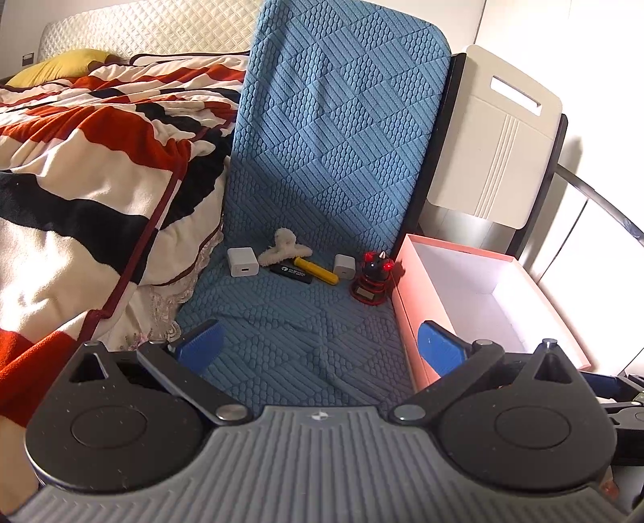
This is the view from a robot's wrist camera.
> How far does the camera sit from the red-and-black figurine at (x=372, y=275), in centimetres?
The depth is 55.1 cm.
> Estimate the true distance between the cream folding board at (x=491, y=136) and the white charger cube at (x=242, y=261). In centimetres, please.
Estimated: 55.1 cm.
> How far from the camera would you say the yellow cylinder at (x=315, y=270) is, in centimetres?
Approximately 58.5 cm.
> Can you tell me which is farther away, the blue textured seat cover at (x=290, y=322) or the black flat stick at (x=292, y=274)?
The farther one is the black flat stick.
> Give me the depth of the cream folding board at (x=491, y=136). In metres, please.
Around 0.507 m.
